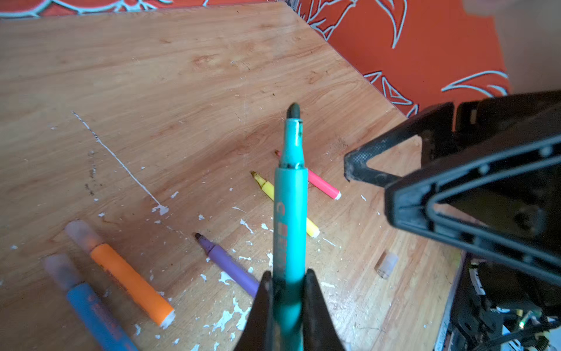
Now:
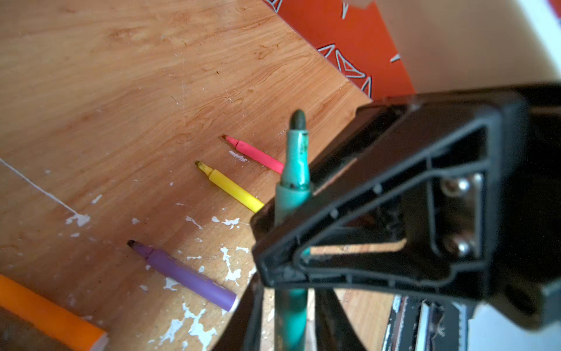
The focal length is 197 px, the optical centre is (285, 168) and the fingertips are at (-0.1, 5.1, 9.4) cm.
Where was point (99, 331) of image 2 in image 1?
[170, 307]
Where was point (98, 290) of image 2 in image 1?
[170, 271]
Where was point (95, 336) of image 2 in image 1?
[167, 310]
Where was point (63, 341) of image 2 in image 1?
[144, 308]
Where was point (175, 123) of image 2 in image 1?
[236, 136]
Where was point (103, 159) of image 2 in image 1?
[181, 162]
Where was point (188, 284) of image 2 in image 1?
[239, 281]
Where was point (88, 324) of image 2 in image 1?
[162, 299]
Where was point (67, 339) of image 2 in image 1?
[147, 307]
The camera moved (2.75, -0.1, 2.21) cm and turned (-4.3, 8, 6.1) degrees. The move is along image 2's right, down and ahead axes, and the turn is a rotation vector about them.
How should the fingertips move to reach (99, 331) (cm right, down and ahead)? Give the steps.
Match in image 1: (170, 307)
Lens distortion: small
With the camera's turn undone = (170, 307) rotated by (4.3, -8, -6.1) degrees = (153, 310)
Parallax in x = 153 − 99 = 54 px
Pixels from centre = 153 − 285 = -132 px
Depth = (focal length × move right − pixels from centre × move ahead) / parallax = (197 × 2.75 − (-132) × 2.21) / 54 = (541.75 − (-291.72)) / 54 = 833.47 / 54 = 15.4 cm
Right of the camera ≈ -14.6 cm
Down from the camera ≈ 11.9 cm
Offset = (right, down, depth) − fingertips = (-14.6, 11.9, 15.4) − (-0.1, 5.1, 9.4) = (-14.5, 6.8, 6.0) cm
Would the fingertips close on that exact spot? no
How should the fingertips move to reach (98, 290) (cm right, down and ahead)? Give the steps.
Match in image 1: (170, 271)
Lens distortion: small
With the camera's turn undone = (170, 271) rotated by (4.3, -8, -6.1) degrees = (147, 275)
Parallax in x = 147 − 98 = 49 px
Pixels from centre = 147 − 285 = -138 px
Depth = (focal length × move right − pixels from centre × move ahead) / parallax = (197 × 2.75 − (-138) × 2.21) / 49 = (541.75 − (-304.98)) / 49 = 846.73 / 49 = 17.3 cm
Right of the camera ≈ -16.4 cm
Down from the camera ≈ 10.0 cm
Offset = (right, down, depth) − fingertips = (-16.4, 10.0, 17.3) − (-0.1, 5.1, 9.4) = (-16.3, 4.9, 7.9) cm
Would the fingertips close on that exact spot? no
